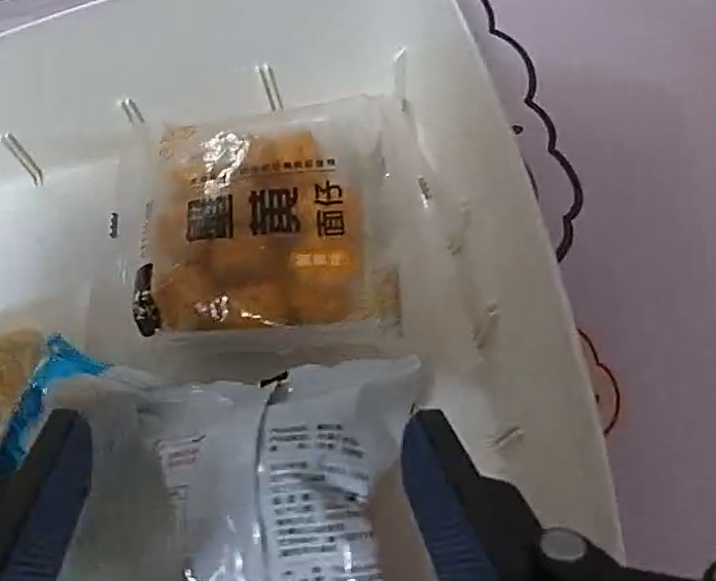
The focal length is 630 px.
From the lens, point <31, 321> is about 24.2 centimeters away.
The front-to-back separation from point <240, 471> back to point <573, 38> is 12.1 centimeters.
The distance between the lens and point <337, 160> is 20.9 centimeters.
